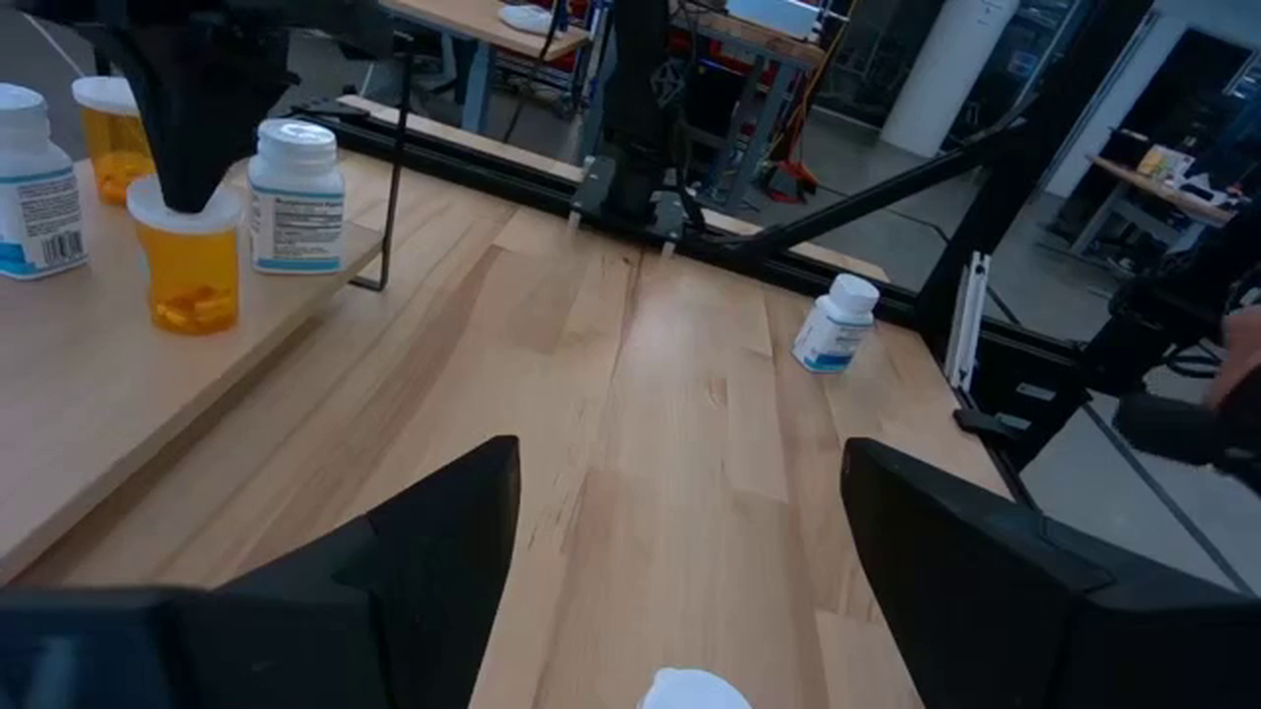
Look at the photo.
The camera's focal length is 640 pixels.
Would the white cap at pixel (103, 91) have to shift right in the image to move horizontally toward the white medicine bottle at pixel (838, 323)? yes
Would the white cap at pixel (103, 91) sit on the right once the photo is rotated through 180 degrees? yes
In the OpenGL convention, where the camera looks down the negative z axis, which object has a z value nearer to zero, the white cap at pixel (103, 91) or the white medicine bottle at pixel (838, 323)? the white cap
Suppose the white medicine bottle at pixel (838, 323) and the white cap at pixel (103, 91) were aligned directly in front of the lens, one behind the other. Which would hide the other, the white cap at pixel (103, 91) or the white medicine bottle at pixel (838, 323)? the white cap
